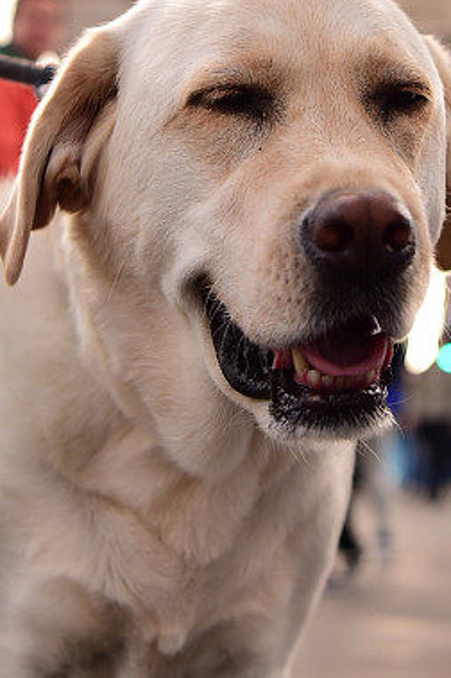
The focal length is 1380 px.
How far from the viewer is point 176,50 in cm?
165

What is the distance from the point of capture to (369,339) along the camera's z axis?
1581 millimetres

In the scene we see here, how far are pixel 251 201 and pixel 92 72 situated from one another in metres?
0.34

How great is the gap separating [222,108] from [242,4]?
0.13 metres

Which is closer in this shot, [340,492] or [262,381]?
[262,381]

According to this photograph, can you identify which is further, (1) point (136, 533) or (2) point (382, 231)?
(1) point (136, 533)

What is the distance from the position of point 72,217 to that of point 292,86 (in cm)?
34

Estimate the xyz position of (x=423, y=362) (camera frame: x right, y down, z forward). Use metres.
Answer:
(0.32, 0.04, 2.25)

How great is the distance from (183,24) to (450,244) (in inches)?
24.3

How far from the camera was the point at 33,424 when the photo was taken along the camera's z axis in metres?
1.76

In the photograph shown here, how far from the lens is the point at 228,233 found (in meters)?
1.57

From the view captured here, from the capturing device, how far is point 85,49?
173 centimetres

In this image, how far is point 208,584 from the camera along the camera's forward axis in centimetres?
177

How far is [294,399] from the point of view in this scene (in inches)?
61.6

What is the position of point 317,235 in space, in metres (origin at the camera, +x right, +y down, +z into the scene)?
(0.10, -0.11, 1.46)

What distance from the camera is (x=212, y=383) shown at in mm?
1692

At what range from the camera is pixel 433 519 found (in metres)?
13.0

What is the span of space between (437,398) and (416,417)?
0.71 m

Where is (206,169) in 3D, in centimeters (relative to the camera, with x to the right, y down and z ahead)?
(-2, -20, 162)

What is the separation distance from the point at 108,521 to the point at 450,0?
70.0ft
